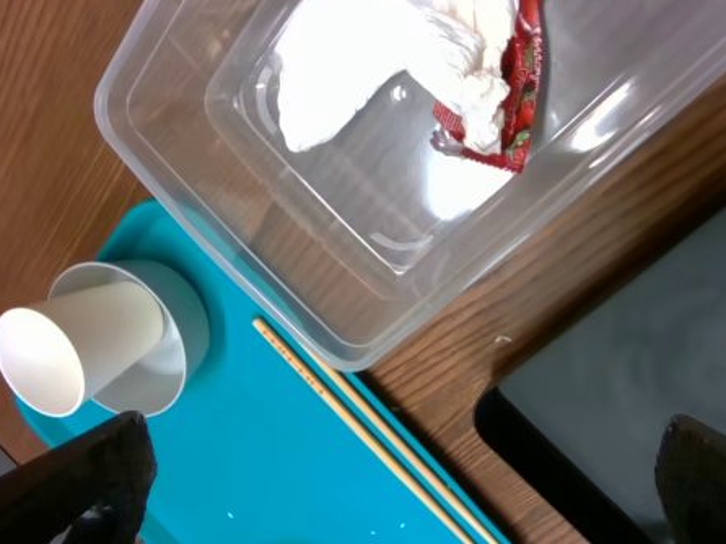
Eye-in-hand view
Prompt: What forward distance along the gripper's pointing direction separates the fingertips from the red wrapper?
A) 19.8 centimeters
B) 7.5 centimeters
C) 4.6 centimeters
D) 12.2 centimeters
Response: A)

Prompt: My fingers need to get to the teal tray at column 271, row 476. Left or right, up or down, forward or back, by how much each?
A) left: 11.0 centimeters / up: 27.8 centimeters / forward: 24.3 centimeters
B) left: 11.0 centimeters / down: 27.8 centimeters / forward: 24.3 centimeters
C) right: 11.0 centimeters / down: 27.8 centimeters / forward: 24.3 centimeters
D) right: 11.0 centimeters / up: 27.8 centimeters / forward: 24.3 centimeters
Response: B)

Prompt: Please state the horizontal and vertical adjustment that aligns the gripper's axis with the red wrapper.
A) right: 5.8 centimeters / down: 4.7 centimeters
B) right: 5.8 centimeters / up: 4.7 centimeters
C) left: 5.8 centimeters / down: 4.7 centimeters
D) left: 5.8 centimeters / up: 4.7 centimeters
Response: B)

